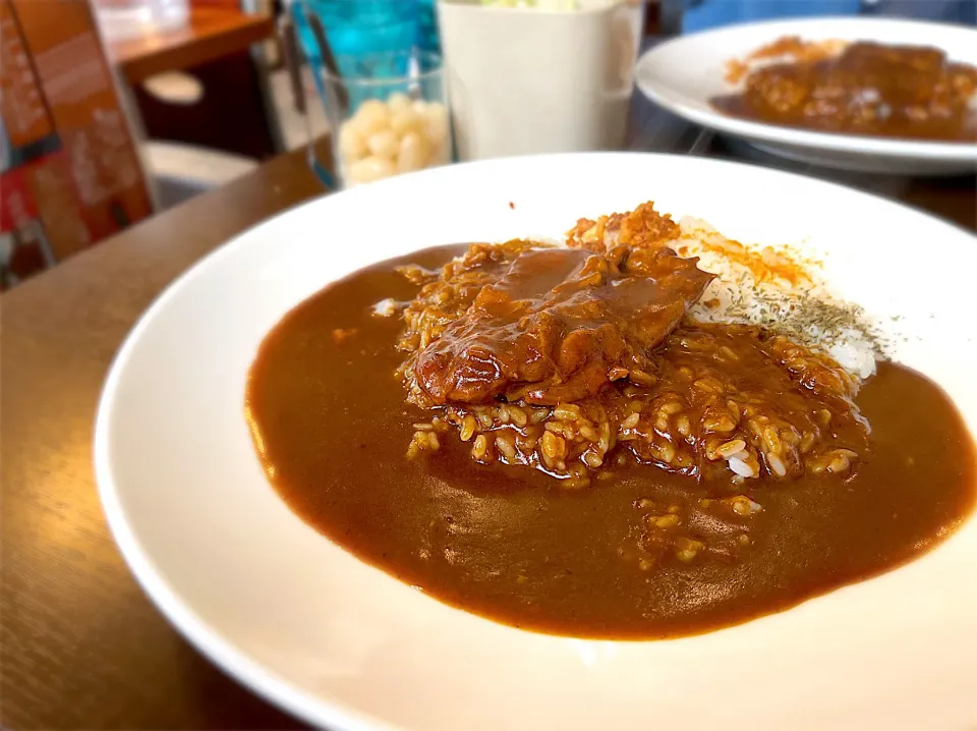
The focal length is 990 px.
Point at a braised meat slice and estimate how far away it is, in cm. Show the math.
Position in the image: (560, 326)
Opposite edges: (415, 379), (706, 273)
Apparent size = √((706 − 415)² + (379 − 273)²) = 310 px
True size ≈ 11.0 cm
Distance = focal length × true size ÷ apparent size = 990 × 11.0 ÷ 310 = 35.1 cm
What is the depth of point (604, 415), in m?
0.340
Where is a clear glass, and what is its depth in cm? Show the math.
Position in the image: (387, 115)
Opposite edges: (348, 186), (421, 51)
Apparent size = √((421 − 348)² + (186 − 51)²) = 153 px
True size ≈ 7.6 cm
Distance = focal length × true size ÷ apparent size = 990 × 7.6 ÷ 153 = 49.2 cm
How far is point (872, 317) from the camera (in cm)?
38.5
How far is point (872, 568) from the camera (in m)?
0.302
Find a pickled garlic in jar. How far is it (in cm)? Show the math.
Position in the image: (393, 138)
Opposite edges: (339, 155), (447, 121)
Apparent size = √((447 − 339)² + (155 − 121)²) = 113 px
True size ≈ 5.5 cm
Distance = focal length × true size ÷ apparent size = 990 × 5.5 ÷ 113 = 48.2 cm
